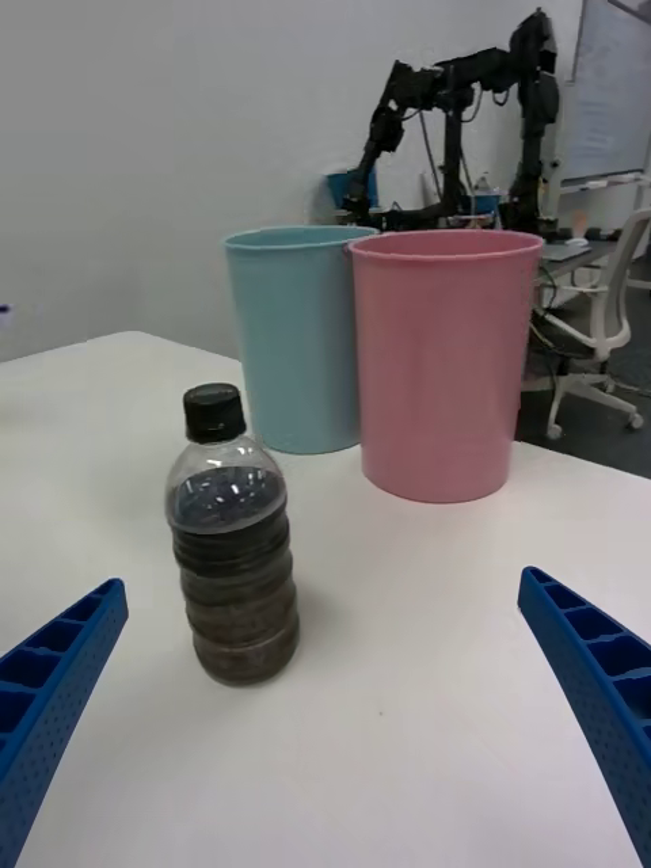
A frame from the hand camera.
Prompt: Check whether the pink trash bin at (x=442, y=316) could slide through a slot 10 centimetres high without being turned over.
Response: No.

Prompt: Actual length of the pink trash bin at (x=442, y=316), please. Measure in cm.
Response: Roughly 26.5 centimetres.

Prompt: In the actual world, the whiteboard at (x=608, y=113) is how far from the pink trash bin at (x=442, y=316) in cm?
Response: Roughly 387.7 centimetres.

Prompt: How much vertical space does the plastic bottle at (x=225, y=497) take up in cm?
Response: Roughly 18.2 centimetres.

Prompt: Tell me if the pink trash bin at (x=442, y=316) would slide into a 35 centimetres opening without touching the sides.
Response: Yes.

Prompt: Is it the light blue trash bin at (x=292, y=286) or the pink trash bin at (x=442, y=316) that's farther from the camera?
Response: The light blue trash bin.

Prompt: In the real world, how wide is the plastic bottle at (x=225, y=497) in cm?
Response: Roughly 6.4 centimetres.

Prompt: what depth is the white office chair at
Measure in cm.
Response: Roughly 215.0 centimetres.

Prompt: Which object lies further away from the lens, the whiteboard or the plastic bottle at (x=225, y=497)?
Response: The whiteboard.

